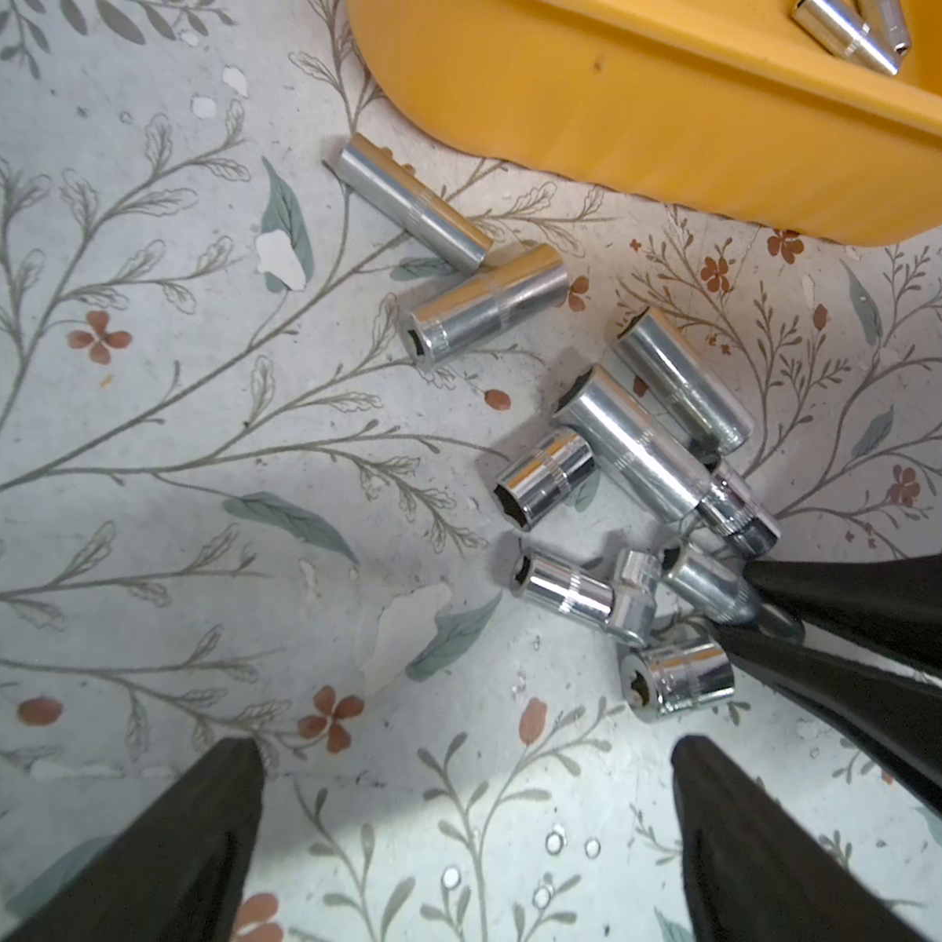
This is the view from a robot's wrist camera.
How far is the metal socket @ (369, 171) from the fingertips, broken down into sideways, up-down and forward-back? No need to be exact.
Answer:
Left 29 mm, up 90 mm, forward 99 mm.
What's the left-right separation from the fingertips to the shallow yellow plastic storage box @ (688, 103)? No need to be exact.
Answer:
Right 50 mm.
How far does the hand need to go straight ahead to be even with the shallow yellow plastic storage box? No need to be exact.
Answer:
84 mm.
